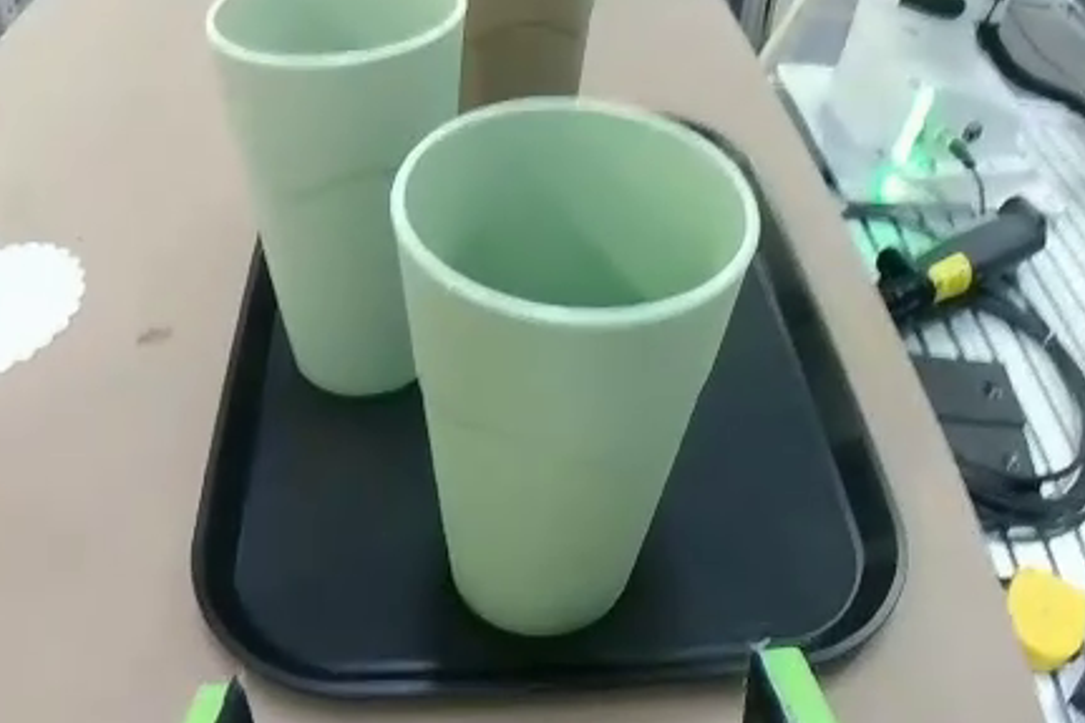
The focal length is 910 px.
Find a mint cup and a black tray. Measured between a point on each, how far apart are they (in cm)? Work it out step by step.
Mint cup: pixel (575, 235), depth ~ 26.1 cm
Black tray: pixel (318, 542), depth ~ 32.8 cm
Offset across the image ~ 13.6 cm
Depth offset = 32.8 - 26.1 = 6.7 cm
Straight-line distance = sqrt(offset across the image**2 + depth offset**2) = sqrt(13.6**2 + 6.7**2) = 15.2 cm
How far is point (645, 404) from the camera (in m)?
0.21
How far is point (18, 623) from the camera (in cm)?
29.8
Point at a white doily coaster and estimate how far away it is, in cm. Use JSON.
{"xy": [11, 298], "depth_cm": 41.4}
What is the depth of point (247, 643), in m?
0.29
